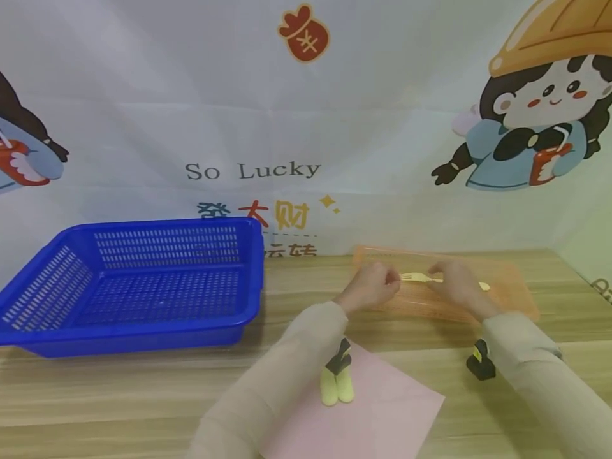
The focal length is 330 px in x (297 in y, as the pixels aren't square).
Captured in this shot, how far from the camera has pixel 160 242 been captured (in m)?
0.62

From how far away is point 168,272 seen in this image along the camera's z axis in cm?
62.5

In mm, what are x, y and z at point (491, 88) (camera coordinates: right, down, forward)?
(251, -213, 443)

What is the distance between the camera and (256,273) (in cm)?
48.3

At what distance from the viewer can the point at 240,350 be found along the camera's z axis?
1.627 feet

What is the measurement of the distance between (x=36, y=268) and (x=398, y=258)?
0.58m

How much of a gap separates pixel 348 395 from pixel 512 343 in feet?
0.69

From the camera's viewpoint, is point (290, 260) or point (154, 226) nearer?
point (154, 226)

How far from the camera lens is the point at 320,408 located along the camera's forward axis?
0.42 meters

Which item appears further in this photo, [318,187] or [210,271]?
[210,271]

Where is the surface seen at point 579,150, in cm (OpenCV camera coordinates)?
(45.0, -14.5, 53.8)

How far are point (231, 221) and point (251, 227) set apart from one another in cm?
5.8

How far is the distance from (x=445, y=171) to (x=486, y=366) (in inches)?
12.50

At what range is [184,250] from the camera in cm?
63.3

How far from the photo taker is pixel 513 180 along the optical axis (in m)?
0.57

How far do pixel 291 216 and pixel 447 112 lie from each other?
0.31 meters

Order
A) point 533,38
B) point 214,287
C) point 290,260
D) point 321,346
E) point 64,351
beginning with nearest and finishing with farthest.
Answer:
point 321,346, point 533,38, point 64,351, point 214,287, point 290,260

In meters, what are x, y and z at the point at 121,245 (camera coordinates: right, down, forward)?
(-0.343, 0.033, 0.615)

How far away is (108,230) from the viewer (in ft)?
1.96

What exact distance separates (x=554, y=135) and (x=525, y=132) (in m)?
0.05

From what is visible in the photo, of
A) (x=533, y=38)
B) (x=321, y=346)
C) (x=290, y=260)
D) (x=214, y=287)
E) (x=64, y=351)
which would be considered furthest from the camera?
(x=290, y=260)

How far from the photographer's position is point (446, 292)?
472mm

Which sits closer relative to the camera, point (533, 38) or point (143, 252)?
point (533, 38)
